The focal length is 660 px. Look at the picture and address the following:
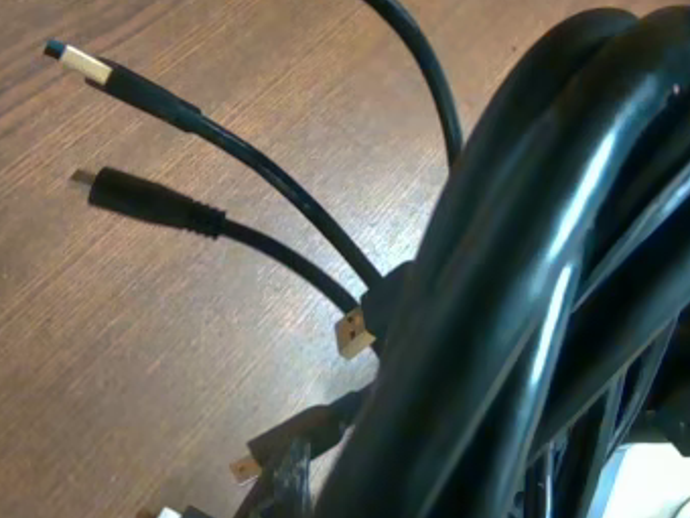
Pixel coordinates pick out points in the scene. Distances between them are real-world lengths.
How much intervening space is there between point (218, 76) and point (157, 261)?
0.12 m

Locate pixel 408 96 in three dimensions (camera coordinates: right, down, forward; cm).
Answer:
(4.5, -11.3, 45.6)

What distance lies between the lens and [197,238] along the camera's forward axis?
1.172 ft

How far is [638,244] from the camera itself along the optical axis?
0.241ft

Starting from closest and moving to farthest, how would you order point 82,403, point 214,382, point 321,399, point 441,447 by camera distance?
point 441,447, point 82,403, point 214,382, point 321,399

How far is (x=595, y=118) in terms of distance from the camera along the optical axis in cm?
6.4

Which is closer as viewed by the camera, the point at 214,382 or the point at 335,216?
the point at 214,382

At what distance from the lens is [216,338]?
1.136 feet

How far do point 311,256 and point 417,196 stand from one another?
0.300ft

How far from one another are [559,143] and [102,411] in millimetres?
295

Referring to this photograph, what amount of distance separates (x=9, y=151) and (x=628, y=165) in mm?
327

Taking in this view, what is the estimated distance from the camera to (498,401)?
62 millimetres

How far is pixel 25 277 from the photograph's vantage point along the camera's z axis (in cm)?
31.4

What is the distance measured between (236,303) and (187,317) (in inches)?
1.09

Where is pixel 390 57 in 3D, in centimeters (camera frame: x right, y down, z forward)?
(3.2, -14.1, 45.9)

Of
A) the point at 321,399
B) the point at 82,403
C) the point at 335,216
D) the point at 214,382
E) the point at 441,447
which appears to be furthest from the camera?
the point at 335,216

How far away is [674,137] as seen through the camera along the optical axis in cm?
7.2

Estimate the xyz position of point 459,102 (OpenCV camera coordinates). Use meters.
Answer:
(0.084, -0.114, 0.476)

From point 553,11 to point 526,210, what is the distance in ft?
1.85

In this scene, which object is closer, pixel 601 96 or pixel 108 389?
pixel 601 96

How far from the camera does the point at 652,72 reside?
6.8 centimetres

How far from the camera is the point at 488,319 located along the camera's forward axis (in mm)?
60

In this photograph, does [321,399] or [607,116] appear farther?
[321,399]
